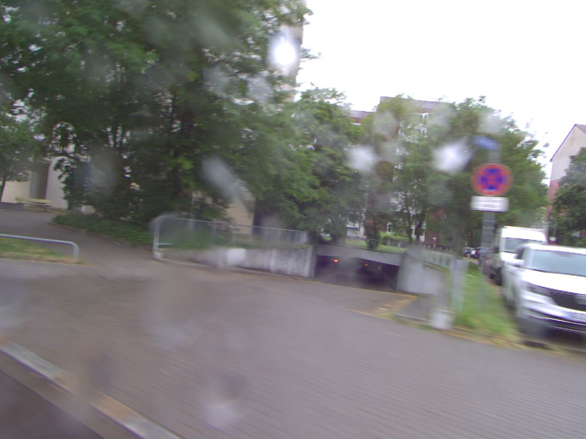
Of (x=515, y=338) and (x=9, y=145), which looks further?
(x=9, y=145)

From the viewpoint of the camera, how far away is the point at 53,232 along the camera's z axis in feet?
51.3

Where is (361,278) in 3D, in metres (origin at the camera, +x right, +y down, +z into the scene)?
(7.09, 5.77, 41.88)

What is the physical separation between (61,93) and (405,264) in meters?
25.2

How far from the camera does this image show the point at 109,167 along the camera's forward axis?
15.9 meters

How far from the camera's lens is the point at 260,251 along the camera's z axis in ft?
58.5

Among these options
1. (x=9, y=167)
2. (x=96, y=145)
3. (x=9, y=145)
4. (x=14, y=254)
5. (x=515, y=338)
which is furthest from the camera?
(x=9, y=145)

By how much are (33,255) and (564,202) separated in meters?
38.7

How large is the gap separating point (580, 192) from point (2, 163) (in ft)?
139

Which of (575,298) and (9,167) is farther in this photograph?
(9,167)

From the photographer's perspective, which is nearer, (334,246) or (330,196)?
(330,196)

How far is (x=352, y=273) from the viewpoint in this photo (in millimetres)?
46299

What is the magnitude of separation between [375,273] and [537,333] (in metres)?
41.0

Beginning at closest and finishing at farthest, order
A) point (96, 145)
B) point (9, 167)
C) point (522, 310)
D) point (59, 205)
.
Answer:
point (522, 310) → point (96, 145) → point (9, 167) → point (59, 205)

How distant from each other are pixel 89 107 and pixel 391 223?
26220mm

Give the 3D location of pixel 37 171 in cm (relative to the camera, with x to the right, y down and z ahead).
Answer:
(-1624, -291, 2773)

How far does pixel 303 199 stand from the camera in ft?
88.9

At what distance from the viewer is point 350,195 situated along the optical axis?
98.2 ft

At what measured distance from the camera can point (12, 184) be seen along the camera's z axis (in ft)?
103

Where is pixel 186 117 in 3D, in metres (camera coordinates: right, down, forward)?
(-3.66, -3.40, 14.71)

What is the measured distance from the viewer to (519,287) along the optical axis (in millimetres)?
7568

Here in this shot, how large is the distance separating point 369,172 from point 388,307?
24112 millimetres

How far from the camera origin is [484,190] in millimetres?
7579
